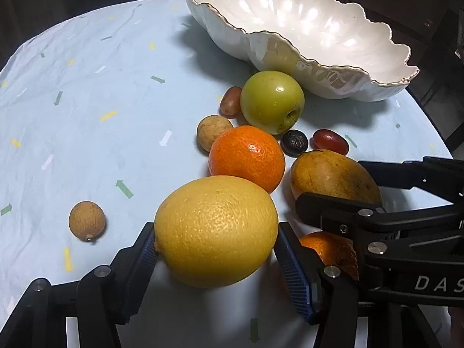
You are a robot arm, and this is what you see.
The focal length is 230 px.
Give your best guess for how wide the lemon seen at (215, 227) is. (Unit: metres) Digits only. 0.054
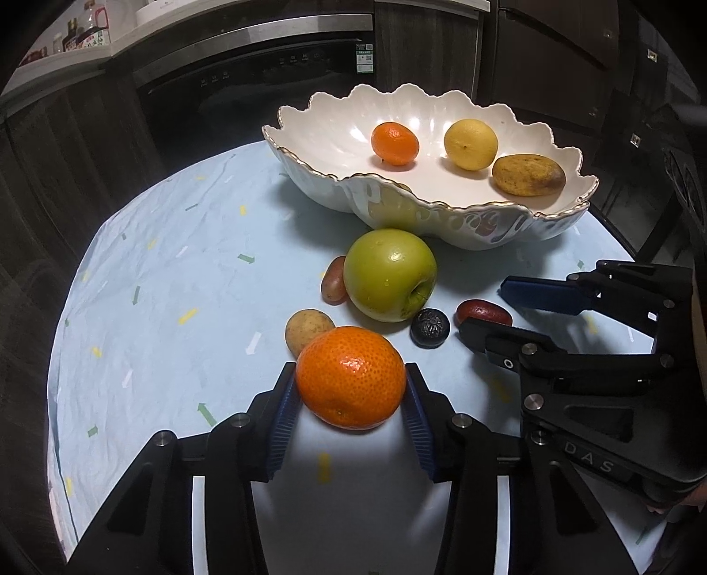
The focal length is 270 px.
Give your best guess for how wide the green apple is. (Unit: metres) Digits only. 0.047
